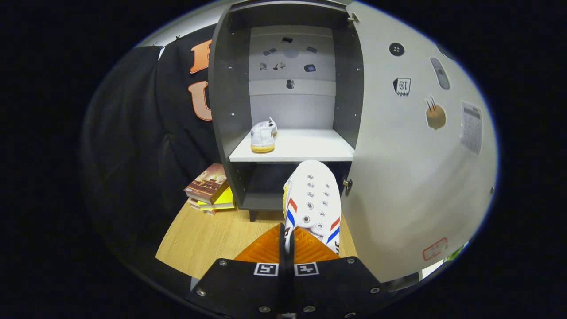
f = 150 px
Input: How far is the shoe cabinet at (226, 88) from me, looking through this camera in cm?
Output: That's 28.3 cm.
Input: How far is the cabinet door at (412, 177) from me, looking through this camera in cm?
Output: That's 15.5 cm.
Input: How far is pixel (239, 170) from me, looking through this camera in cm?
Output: That's 42.1 cm.
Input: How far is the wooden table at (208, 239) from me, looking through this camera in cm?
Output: That's 40.2 cm.
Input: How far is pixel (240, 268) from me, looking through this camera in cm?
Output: That's 6.0 cm.
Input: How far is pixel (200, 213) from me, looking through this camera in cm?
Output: That's 50.9 cm.
